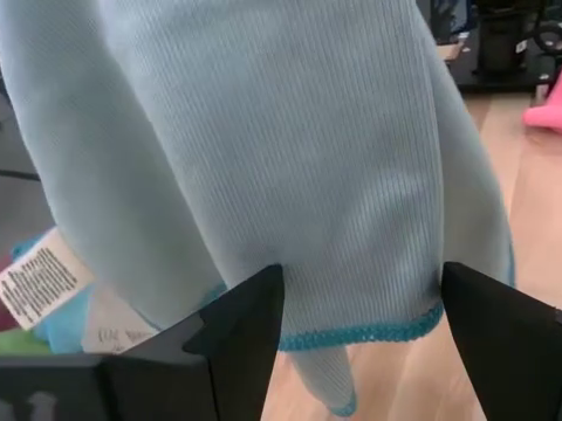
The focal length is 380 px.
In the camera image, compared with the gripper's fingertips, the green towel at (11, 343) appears lower.
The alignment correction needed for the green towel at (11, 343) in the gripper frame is 25.6 cm left and 13.9 cm down.
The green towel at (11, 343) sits 32.4 cm from the gripper's fingertips.
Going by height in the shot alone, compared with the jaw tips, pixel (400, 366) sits lower.
